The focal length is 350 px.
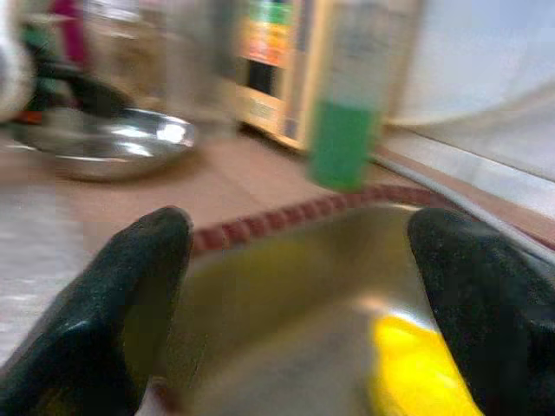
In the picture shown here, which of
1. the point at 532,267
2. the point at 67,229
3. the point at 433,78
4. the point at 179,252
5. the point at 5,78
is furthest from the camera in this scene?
the point at 433,78

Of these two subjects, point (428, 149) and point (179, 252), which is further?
point (428, 149)

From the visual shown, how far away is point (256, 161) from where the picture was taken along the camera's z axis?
387 mm

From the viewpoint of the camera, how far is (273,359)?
0.337 meters

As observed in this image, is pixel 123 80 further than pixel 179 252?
Yes

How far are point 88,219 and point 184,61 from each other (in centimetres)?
23.7

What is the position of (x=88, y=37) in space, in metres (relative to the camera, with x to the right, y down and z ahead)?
(-0.240, -0.210, 0.434)

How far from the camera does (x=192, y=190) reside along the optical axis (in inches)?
12.09

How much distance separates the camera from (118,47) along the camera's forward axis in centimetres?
39.4

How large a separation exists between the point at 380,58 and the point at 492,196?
0.222 m

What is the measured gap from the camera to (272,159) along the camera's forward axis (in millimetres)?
402

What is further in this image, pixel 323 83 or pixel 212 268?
pixel 323 83

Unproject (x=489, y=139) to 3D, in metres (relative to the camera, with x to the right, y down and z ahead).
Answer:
(0.245, -0.075, 0.397)

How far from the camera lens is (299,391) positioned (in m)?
0.323

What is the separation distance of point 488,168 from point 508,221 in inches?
3.25

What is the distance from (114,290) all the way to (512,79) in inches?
17.39

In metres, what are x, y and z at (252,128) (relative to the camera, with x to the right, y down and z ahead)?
(-0.034, -0.101, 0.465)

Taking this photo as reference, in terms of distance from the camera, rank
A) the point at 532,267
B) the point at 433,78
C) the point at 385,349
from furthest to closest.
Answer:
the point at 433,78 > the point at 385,349 > the point at 532,267

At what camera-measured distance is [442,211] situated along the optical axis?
8.8 cm

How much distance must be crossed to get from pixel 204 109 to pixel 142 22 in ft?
0.380

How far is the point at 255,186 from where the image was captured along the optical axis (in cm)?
33.4

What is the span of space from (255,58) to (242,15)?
47 millimetres

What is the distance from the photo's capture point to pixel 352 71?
11.88 inches
